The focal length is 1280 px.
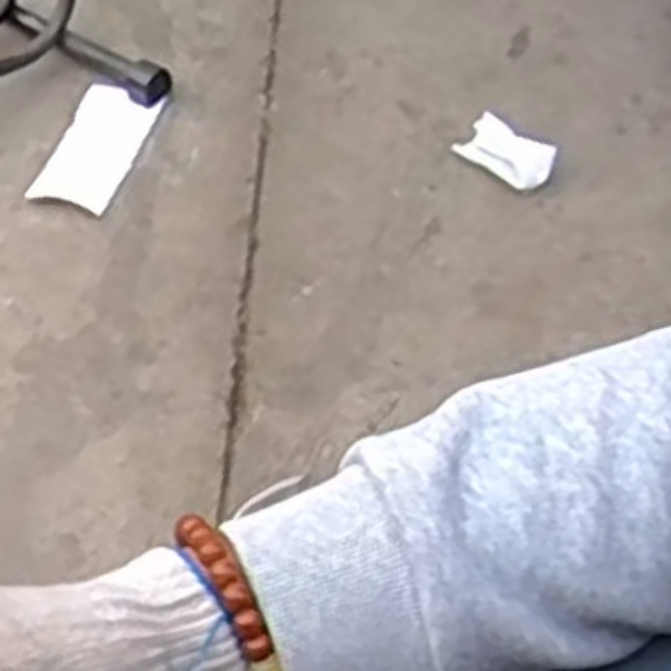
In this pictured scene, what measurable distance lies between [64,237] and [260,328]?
0.249m

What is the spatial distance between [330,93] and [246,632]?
115.8cm

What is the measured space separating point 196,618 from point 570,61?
124.1cm

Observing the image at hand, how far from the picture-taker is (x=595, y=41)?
1.563 m

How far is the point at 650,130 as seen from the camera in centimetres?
143.9

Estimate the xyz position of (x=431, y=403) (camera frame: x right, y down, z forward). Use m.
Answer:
(0.093, 0.066, 1.240)

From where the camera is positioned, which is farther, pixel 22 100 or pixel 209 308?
pixel 22 100

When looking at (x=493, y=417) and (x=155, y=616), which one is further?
(x=493, y=417)

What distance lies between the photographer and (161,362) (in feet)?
4.143

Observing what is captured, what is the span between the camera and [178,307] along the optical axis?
1.317 m

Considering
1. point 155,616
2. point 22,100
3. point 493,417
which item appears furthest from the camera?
point 22,100

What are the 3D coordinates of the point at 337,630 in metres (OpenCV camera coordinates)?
(0.001, 0.099, 0.424)

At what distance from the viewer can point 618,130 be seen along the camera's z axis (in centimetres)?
144.7

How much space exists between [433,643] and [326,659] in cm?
3.7

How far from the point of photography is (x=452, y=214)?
1.390 metres

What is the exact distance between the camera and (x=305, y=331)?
4.223 ft

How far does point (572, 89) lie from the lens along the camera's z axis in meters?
1.489

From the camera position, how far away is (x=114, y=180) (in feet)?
4.836

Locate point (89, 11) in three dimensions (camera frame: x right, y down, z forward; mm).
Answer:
(-302, -397, 1613)

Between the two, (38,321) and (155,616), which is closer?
(155,616)

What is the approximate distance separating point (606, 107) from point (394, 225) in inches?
11.54

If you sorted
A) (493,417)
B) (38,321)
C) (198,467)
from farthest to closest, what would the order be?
(38,321)
(198,467)
(493,417)

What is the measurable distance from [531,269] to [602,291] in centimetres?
7.7
